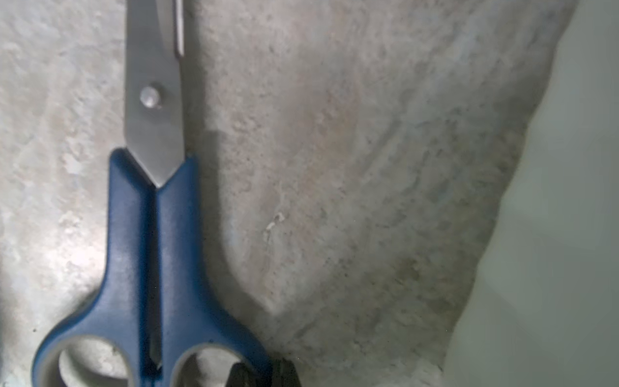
(1) Say whether pixel (168, 251) is located less than 0.1 meters from the camera that shot this.
Solution: yes
(2) Say whether pixel (481, 172) is located less than 0.2 meters from the camera that shot this.
Solution: yes
(3) Say whether pixel (400, 33) is located less than 0.2 meters from the camera that shot this.
Solution: yes
